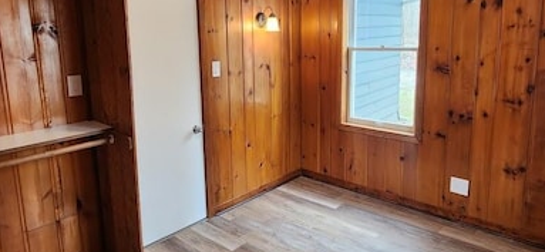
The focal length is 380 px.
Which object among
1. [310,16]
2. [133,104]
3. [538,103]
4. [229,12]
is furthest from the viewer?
[310,16]

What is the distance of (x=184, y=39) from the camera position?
107 inches

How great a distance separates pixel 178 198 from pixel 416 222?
1.85 meters

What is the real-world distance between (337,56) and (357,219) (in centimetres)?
142

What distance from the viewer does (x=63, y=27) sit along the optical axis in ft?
6.95

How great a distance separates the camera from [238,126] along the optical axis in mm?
3303

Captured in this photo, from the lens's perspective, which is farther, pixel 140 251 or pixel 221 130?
pixel 221 130

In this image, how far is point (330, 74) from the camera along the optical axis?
357 centimetres

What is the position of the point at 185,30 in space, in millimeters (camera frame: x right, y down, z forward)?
(-637, -699, 2726)

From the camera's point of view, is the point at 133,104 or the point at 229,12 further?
the point at 229,12

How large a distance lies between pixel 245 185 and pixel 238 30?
54.1 inches

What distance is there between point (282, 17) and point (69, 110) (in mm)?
2057

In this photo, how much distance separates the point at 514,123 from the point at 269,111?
191cm

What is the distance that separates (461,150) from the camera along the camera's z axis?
2958 mm

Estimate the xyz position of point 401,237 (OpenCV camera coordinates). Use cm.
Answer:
(93, 80, 289)

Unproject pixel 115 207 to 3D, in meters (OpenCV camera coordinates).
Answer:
(-0.94, 0.48, 2.32)

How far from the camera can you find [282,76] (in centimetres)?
365

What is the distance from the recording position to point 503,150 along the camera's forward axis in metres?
2.77

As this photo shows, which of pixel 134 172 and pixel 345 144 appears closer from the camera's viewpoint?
pixel 134 172

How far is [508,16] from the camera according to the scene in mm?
2555

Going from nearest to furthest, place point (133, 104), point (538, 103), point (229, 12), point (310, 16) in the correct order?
point (133, 104), point (538, 103), point (229, 12), point (310, 16)

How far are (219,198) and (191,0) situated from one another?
5.32ft

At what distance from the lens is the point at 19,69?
78.2 inches
